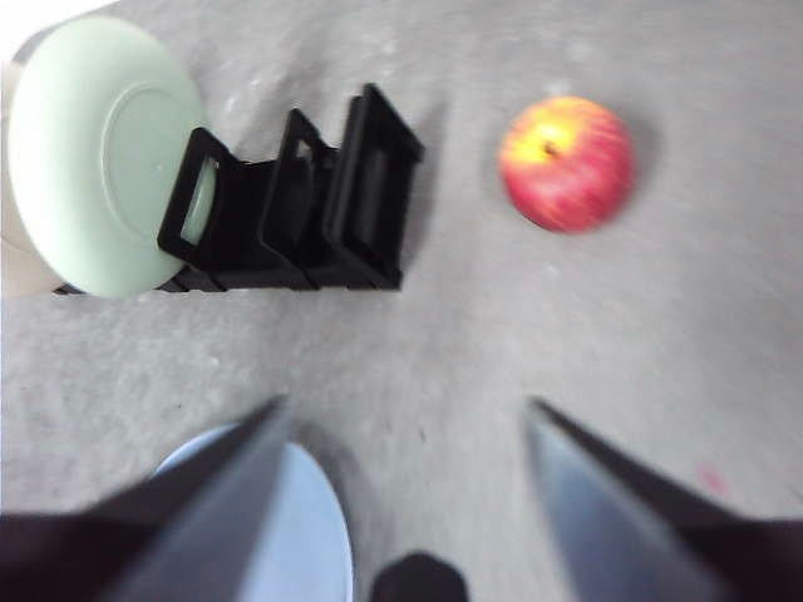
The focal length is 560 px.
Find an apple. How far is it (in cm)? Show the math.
Pixel: (567, 151)
Endpoints: (566, 97), (566, 231)
Apparent size = 231 - 97 = 134 px
Real size ≈ 7.4 cm
Depth = focal length × real size / apparent size = 560 × 7.4 / 134 = 30.9 cm
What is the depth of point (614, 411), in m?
0.31
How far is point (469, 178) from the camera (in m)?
0.40
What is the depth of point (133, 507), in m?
0.08
